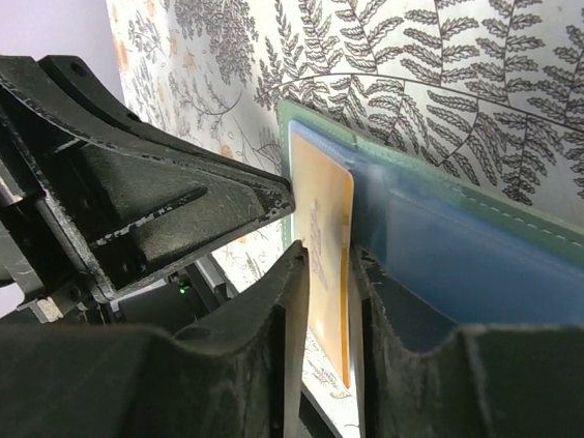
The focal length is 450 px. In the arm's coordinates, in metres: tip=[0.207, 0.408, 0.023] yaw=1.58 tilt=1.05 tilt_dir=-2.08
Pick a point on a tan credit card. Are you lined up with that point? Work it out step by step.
Tan credit card: at (321, 178)
Spot straight below the gripper: (367, 235)
Gap right in the picture ~ -0.020 m
Gap up in the picture ~ 0.017 m
Picture right, in the arm's axes = (cos(yaw), sin(yaw)) = (cos(1.58), sin(1.58)) = (-0.009, 1.000)
Picture up, in the arm's axes = (-sin(yaw), cos(yaw)) = (-1.000, -0.009)
Move = gap right * picture right + gap up * picture up = -0.020 * (-0.009, 1.000) + 0.017 * (-1.000, -0.009) = (-0.017, -0.020) m
Goal = tip + move = (0.207, 0.408) + (-0.017, -0.020) = (0.190, 0.388) m
Length of the move = sqrt((-0.017)**2 + (-0.020)**2) = 0.026 m
Lined up (within 0.02 m)? 0.026 >= 0.02, so no
